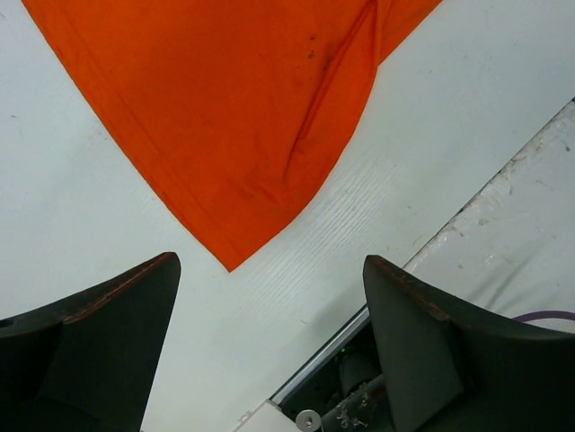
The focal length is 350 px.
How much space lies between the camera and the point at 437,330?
82 millimetres

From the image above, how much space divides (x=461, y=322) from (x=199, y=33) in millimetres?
330

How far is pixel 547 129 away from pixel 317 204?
0.787 ft

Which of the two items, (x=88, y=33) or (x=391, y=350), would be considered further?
(x=88, y=33)

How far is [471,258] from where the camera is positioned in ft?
1.212

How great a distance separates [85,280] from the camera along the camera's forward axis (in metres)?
0.370

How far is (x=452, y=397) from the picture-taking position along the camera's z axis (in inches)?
2.99

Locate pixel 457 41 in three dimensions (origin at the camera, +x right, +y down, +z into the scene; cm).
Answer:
(16.4, -17.0, 32.8)

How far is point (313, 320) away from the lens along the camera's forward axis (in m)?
0.382

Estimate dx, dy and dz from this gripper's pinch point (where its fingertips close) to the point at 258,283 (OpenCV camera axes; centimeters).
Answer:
(-2.2, 4.9, 22.4)

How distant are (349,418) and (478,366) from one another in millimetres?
242

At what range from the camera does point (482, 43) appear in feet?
1.078

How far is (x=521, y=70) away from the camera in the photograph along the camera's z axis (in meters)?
0.333

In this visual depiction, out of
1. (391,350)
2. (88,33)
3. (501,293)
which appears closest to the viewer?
(391,350)

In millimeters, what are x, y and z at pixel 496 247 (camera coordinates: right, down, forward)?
(224, 27, 367)

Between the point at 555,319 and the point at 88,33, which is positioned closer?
the point at 88,33

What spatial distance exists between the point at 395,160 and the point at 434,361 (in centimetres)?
29.1

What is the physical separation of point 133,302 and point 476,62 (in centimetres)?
36.7

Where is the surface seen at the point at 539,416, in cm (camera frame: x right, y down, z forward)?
(4.1, 3.1, 5.6)

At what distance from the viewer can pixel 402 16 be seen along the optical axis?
1.036ft

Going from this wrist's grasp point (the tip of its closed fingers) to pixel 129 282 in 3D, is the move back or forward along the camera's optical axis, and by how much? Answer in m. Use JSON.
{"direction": "back", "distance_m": 0.041}

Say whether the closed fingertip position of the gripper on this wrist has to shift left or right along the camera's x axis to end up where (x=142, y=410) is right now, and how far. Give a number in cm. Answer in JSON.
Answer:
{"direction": "left", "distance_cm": 4.2}

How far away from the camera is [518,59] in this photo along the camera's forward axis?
332 mm

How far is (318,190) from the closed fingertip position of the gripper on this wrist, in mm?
212

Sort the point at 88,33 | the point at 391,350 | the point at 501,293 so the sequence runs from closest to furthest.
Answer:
the point at 391,350, the point at 88,33, the point at 501,293

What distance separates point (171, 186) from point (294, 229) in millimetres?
131

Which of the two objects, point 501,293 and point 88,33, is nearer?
point 88,33
